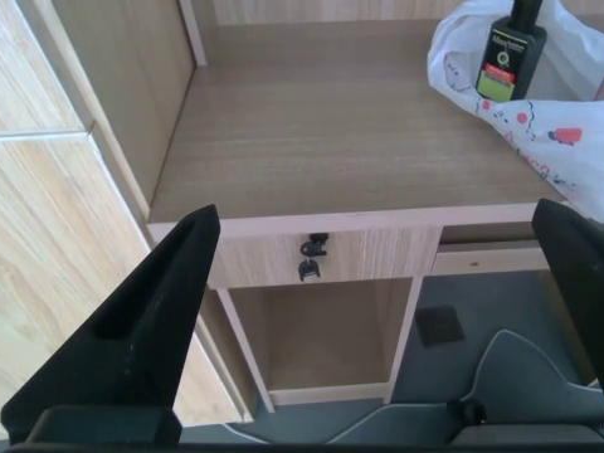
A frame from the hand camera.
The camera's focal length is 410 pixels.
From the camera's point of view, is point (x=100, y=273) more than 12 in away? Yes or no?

yes

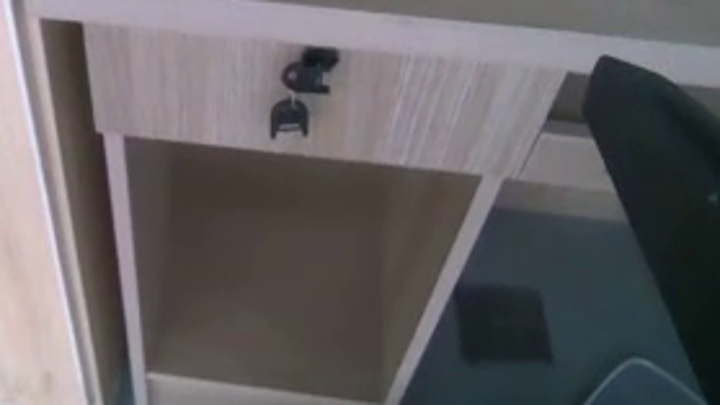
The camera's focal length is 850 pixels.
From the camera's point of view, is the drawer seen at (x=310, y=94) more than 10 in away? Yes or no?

yes

